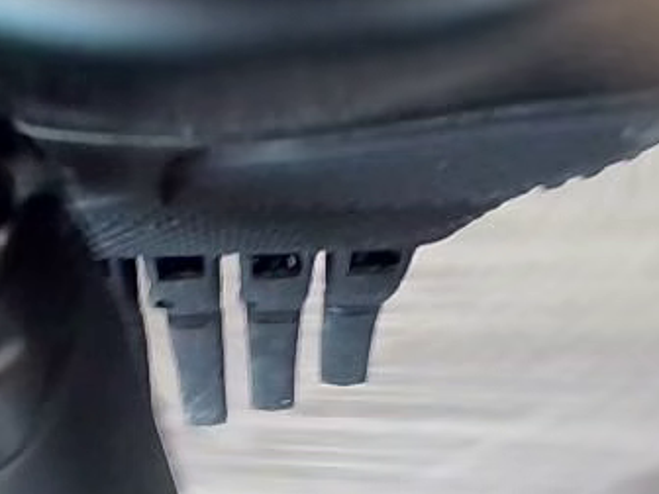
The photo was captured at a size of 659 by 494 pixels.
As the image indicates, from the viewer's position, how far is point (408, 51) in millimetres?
49

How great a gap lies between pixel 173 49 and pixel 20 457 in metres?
0.035

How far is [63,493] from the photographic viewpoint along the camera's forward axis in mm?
48

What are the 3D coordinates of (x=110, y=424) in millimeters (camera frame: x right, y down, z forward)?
(-21, 17, 54)

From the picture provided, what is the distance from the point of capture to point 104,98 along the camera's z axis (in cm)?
4.7

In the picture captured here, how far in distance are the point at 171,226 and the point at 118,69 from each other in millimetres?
17

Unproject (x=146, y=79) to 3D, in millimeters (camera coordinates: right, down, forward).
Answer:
(-14, -13, 46)

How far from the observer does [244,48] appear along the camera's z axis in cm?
4.6

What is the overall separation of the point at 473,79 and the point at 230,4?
2.0 cm

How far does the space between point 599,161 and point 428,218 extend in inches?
0.60

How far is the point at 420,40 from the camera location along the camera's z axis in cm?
4.9

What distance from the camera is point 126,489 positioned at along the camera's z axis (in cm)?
5.5

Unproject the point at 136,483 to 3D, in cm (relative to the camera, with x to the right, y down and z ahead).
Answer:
(-2.0, 2.5, 5.8)

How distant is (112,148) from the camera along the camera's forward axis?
50 mm

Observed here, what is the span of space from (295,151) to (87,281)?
2.3cm

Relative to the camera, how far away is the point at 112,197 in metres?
0.054

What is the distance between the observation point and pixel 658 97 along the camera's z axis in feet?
0.189
